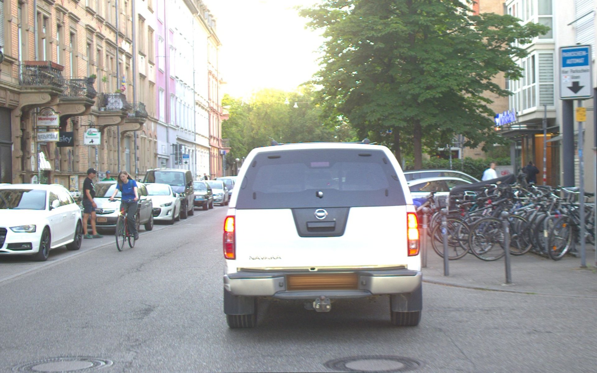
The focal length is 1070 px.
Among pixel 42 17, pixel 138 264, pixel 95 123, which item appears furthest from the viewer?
pixel 95 123

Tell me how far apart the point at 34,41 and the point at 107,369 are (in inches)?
1178

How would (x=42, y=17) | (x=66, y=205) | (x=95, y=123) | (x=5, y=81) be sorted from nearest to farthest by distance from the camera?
(x=66, y=205) → (x=5, y=81) → (x=42, y=17) → (x=95, y=123)

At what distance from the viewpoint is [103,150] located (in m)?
48.1

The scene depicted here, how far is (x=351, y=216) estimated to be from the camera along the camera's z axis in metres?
9.05

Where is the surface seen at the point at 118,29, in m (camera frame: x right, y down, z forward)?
(-8.68, -7.45, 52.11)

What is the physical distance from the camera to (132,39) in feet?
183

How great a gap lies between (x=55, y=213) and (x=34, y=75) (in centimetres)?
1740

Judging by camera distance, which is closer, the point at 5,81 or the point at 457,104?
the point at 5,81

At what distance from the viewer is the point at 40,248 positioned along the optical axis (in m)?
19.4

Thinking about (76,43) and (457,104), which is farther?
(76,43)

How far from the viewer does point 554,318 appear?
11.1m

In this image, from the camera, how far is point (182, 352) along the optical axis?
9174mm

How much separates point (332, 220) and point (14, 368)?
9.47 ft

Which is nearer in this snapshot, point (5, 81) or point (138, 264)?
point (138, 264)

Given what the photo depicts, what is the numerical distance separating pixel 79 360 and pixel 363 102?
1116 inches

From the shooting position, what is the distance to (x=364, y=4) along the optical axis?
36832 mm

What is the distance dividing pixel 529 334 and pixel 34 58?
2950cm

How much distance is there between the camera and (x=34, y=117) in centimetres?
3679

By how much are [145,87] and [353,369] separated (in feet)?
171

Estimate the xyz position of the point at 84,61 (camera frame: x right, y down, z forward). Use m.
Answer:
(-8.90, -5.07, 44.70)

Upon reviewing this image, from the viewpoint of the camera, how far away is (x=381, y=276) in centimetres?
908

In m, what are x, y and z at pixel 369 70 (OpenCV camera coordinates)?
(2.34, -3.58, 34.27)
